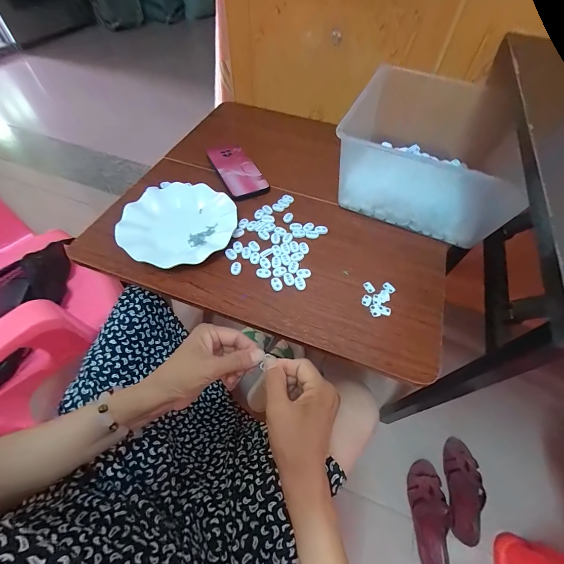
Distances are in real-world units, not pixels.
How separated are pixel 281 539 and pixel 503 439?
75.8 centimetres

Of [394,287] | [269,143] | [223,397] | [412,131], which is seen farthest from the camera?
[269,143]

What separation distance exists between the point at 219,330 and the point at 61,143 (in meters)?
1.702

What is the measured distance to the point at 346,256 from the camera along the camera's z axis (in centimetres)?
47.7

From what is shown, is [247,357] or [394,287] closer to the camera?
[247,357]

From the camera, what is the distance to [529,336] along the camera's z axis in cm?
37.0

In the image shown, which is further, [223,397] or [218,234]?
[223,397]

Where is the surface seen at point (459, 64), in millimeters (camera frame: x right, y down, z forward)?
(352, -432, 567)

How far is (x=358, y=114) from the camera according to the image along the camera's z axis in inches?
23.79

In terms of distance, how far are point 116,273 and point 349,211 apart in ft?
1.353

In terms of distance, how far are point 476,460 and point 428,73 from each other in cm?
96.3

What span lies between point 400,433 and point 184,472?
682 mm

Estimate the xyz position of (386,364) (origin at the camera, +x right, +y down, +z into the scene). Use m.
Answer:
(0.141, 0.111, 0.384)

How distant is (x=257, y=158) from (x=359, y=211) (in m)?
0.407

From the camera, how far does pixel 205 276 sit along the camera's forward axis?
44.7 cm

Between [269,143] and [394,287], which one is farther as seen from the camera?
[269,143]

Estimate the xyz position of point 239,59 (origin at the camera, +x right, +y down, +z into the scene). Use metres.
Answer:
(-0.111, -0.574, 0.739)

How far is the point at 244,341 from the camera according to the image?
33.1cm

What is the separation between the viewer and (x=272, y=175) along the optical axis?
0.852 m

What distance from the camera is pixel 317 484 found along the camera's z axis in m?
0.259

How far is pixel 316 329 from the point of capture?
402 millimetres

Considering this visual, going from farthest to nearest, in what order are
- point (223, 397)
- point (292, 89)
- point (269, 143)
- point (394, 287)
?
1. point (292, 89)
2. point (269, 143)
3. point (223, 397)
4. point (394, 287)

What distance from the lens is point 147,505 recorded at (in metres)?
0.352
